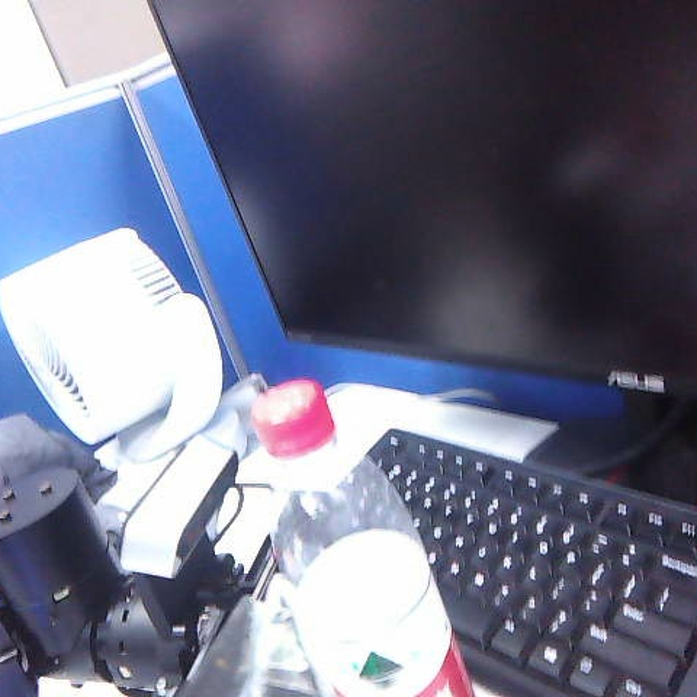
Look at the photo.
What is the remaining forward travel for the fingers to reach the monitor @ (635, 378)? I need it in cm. 23.8 cm ahead.
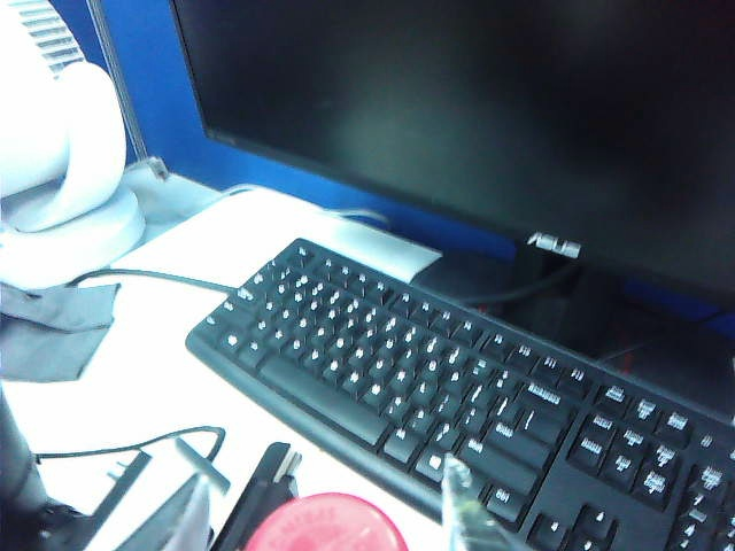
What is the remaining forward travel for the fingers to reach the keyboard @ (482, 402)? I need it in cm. 20.0 cm ahead.
